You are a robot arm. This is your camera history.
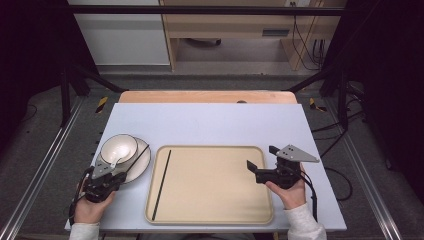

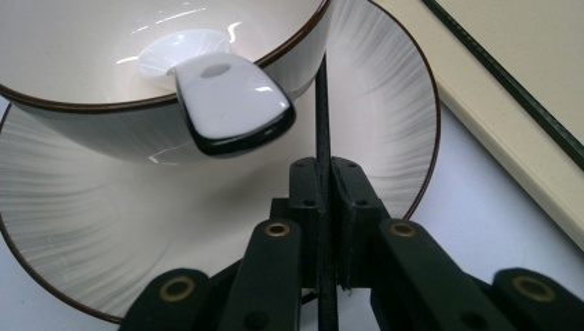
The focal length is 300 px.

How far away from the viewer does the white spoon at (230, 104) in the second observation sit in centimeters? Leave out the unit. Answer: 5.1
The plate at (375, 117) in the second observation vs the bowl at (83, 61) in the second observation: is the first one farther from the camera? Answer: Yes.
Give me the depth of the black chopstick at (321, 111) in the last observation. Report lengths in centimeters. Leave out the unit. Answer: 10.5
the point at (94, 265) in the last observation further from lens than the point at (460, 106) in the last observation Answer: No.
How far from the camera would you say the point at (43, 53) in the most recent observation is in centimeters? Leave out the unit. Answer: 10.1
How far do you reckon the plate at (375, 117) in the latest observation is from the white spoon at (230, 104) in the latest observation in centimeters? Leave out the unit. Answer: 10.5
